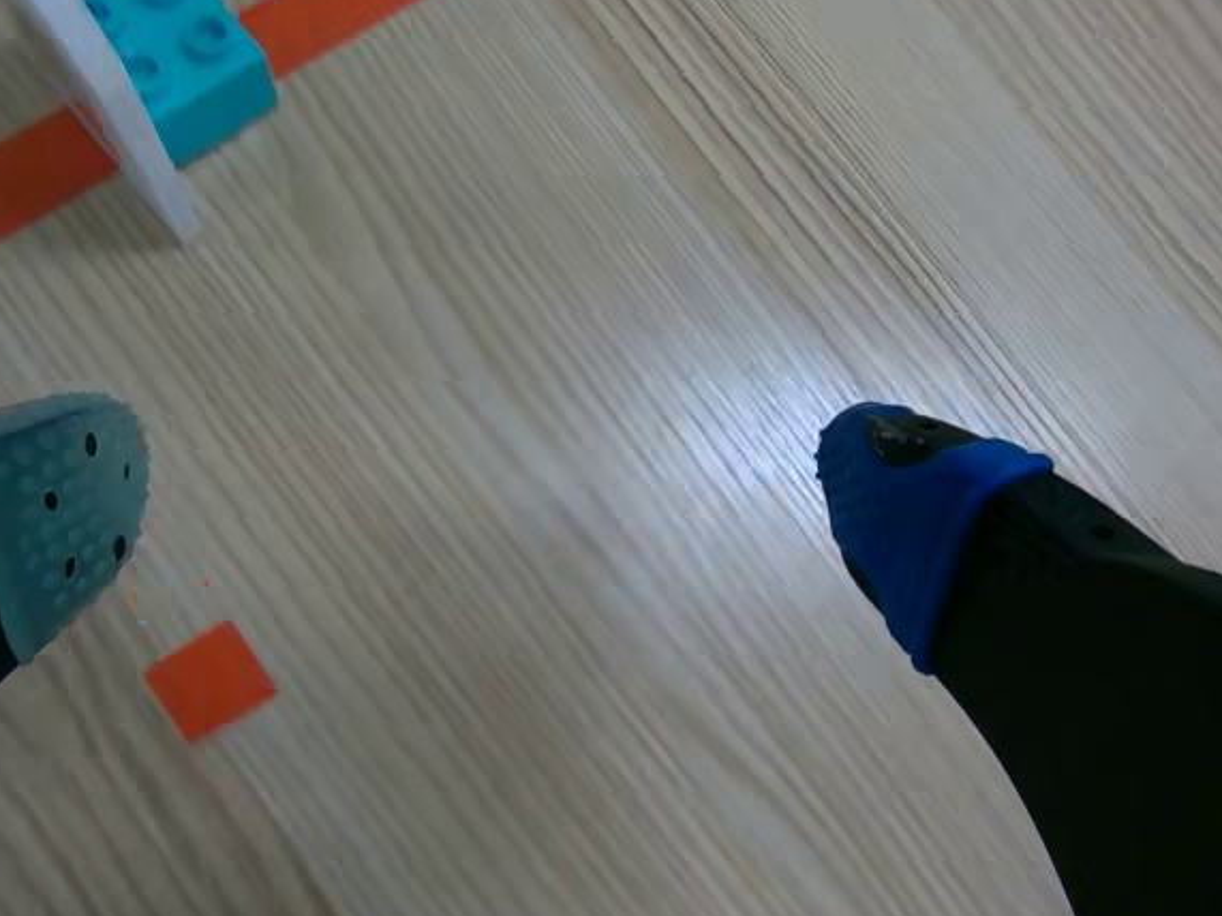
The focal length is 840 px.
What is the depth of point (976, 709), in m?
0.089
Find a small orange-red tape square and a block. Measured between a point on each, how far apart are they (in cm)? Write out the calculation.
Small orange-red tape square: at (212, 681), depth ≈ 18.2 cm
Block: at (197, 71), depth ≈ 18.4 cm
Offset across the image ≈ 13.4 cm
Depth offset = 18.4 - 18.2 = 0.2 cm
Distance = √(offset across the image² + depth offset²) = √(13.4² + 0.2²) = 13.4 cm
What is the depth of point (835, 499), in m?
0.111
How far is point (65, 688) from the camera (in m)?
0.178
